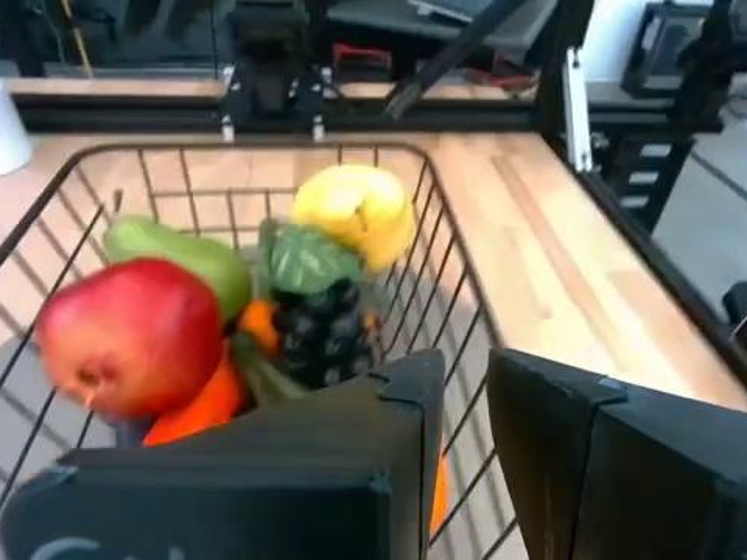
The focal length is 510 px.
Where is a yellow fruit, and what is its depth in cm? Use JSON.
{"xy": [352, 203], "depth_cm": 29.4}
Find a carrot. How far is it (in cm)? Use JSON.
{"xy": [256, 318], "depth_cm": 28.5}
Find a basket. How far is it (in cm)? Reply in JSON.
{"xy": [0, 425], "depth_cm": 29.4}
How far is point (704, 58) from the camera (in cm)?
68.4
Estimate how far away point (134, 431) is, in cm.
25.3
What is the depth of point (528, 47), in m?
0.825
